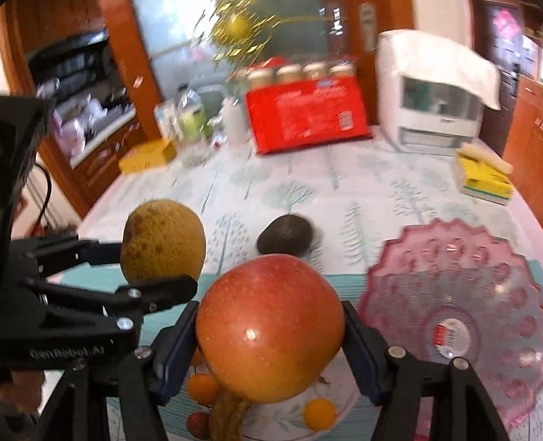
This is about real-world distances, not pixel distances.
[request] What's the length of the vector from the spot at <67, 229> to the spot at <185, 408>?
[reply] ~58.4 in
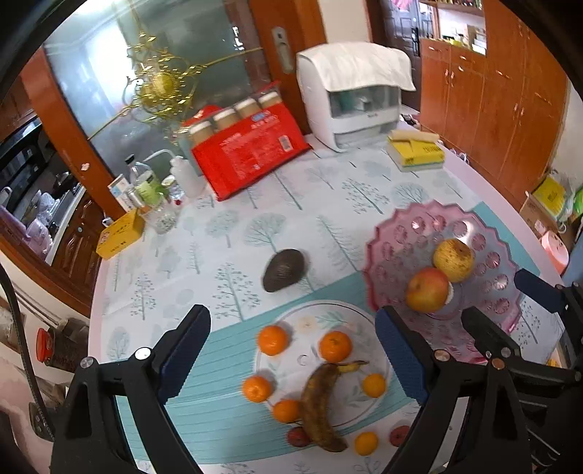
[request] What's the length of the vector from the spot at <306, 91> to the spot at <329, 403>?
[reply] ~26.1 in
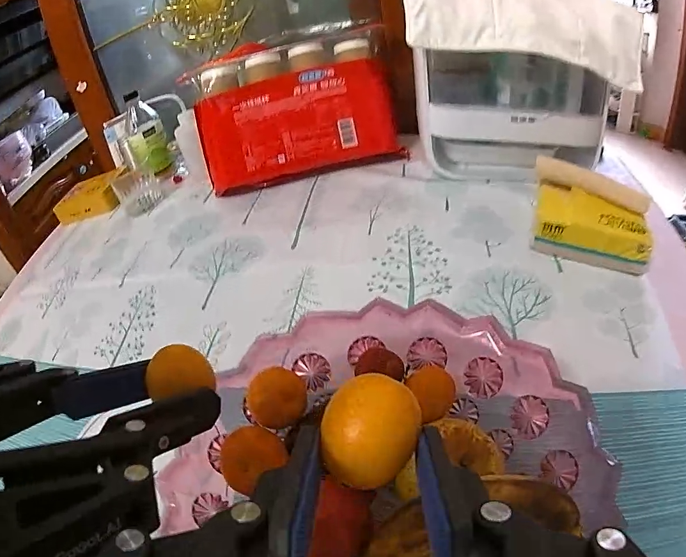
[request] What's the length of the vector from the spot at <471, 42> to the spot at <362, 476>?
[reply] ~16.9 in
